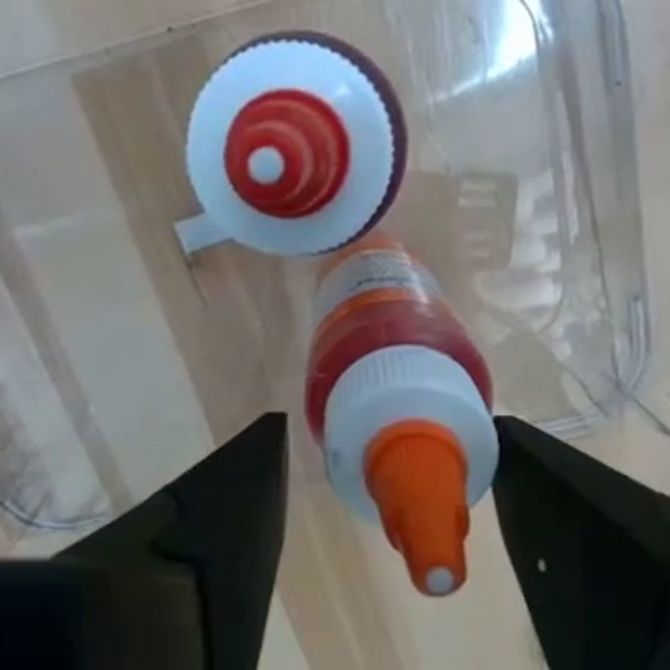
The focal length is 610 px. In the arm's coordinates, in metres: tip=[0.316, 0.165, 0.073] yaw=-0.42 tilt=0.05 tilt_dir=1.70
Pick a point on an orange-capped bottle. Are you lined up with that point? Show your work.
Orange-capped bottle: at (397, 392)
Spot straight below the gripper: (393, 439)
Error right in the image ≈ -0.001 m
Error up in the image ≈ 0.016 m
Image right, in the arm's axes = (cos(yaw), sin(yaw)) = (cos(-0.42), sin(-0.42)) = (0.913, -0.408)
Image up, in the arm's axes = (-sin(yaw), cos(yaw)) = (0.408, 0.913)
Move = error right · image right + error up · image up = -0.001 · (0.913, -0.408) + 0.016 · (0.408, 0.913) = (0.006, 0.015) m
New position = tip + move = (0.316, 0.165) + (0.006, 0.015) = (0.322, 0.180) m
Length of the move = √(0.006² + 0.015²) = 0.016 m
Lined up (within 0.02 m)? 0.016 < 0.02, so yes
